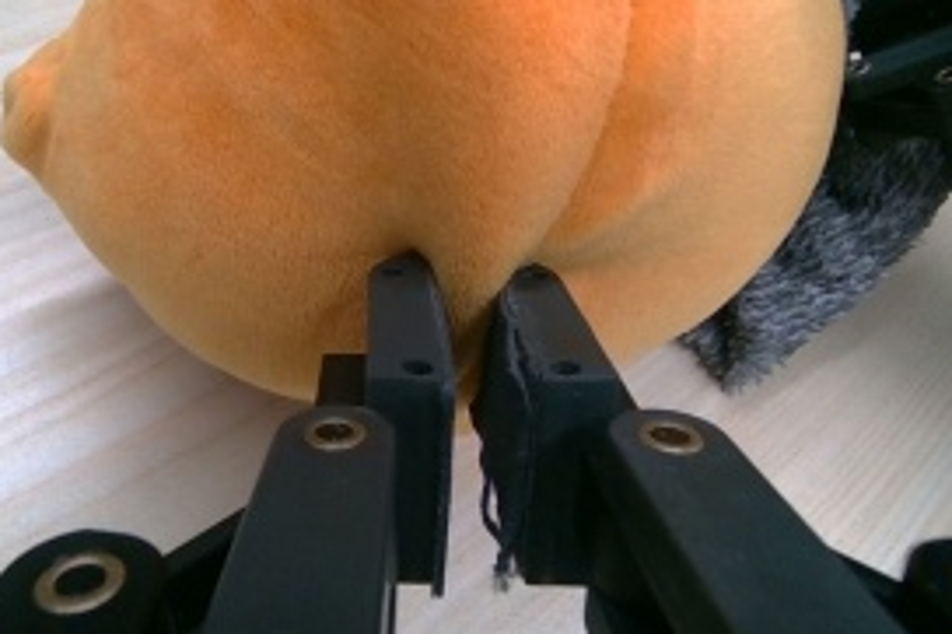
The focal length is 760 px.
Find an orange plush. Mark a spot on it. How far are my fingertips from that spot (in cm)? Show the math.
Where the fingertips would meet: at (456, 331), depth ≈ 11.4 cm
Orange plush: at (477, 61), depth ≈ 10.2 cm
Ahead = object depth − fingertip depth = 10.2 − 11.4 = -1.2 cm
Right of the fingertips ≈ 0.2 cm
Down from the fingertips ≈ -3.7 cm
Straight-line distance = √(ahead² + right² + down²) = √((-1.2)² + 0.2² + (-3.7)²) = 3.9 cm
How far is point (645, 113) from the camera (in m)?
0.109
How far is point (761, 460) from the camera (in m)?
0.190
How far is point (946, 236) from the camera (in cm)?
26.5
